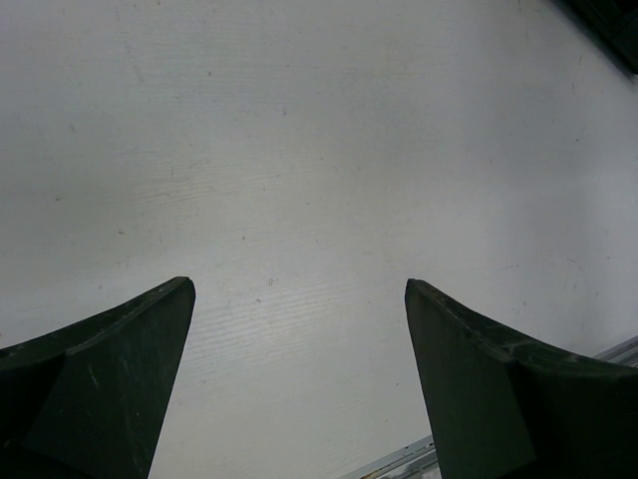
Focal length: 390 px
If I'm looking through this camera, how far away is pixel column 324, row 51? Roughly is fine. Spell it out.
three hundred sixty-five millimetres
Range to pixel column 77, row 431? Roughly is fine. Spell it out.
seventy-seven millimetres
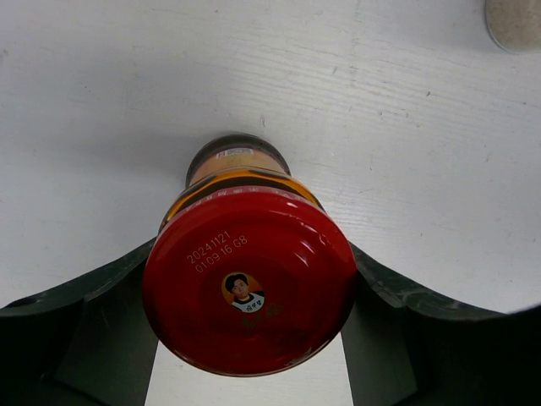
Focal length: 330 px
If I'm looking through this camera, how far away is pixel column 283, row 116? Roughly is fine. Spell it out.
two hundred sixteen millimetres
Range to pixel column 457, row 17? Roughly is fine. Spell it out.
two hundred six millimetres
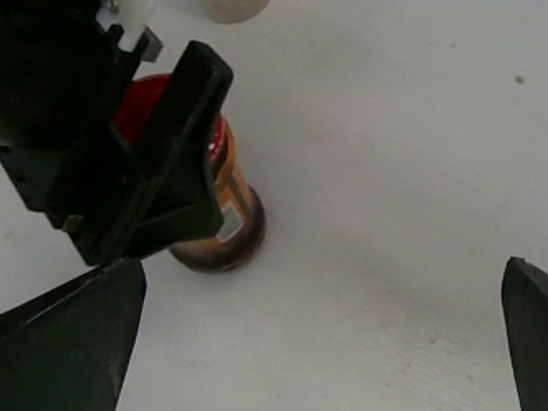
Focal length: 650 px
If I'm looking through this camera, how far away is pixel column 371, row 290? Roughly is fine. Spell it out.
four hundred thirteen millimetres
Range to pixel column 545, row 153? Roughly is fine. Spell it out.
four hundred twenty-five millimetres
